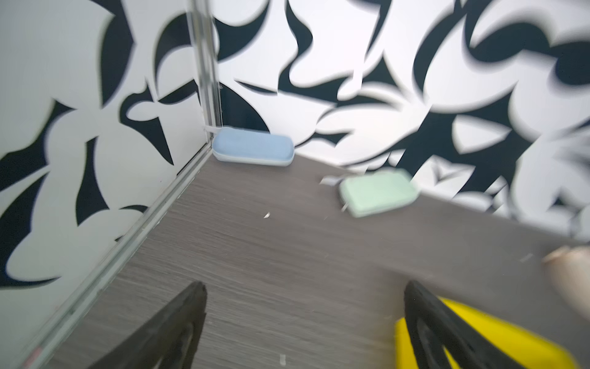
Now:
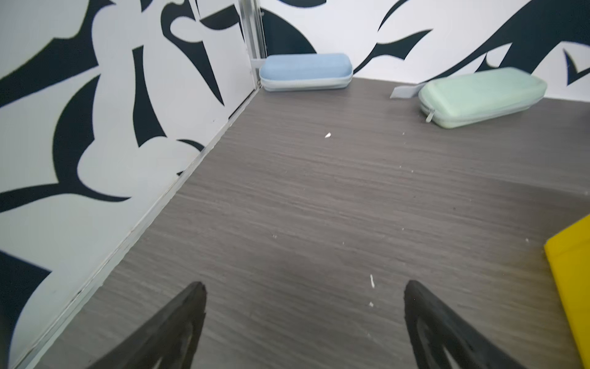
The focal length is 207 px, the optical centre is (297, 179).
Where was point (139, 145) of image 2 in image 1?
[78, 224]
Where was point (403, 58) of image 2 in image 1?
[334, 146]
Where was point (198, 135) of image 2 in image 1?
[142, 198]
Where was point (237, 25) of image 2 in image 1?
[195, 94]
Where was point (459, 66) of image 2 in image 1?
[372, 158]
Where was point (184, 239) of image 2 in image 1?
[122, 328]
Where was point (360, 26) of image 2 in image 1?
[302, 118]
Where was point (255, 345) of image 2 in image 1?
out of view
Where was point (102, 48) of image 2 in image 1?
[55, 149]
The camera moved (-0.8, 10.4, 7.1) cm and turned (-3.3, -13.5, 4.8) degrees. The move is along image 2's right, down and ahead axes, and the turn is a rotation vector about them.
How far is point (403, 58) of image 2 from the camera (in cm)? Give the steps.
In image 1: (334, 146)
Lens distortion: small, but non-square pixels can throw off triangulation
Estimated depth: about 40.4 cm
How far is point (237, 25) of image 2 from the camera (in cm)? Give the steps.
In image 1: (195, 94)
Lens distortion: small, but non-square pixels can throw off triangulation
Estimated depth: about 40.4 cm
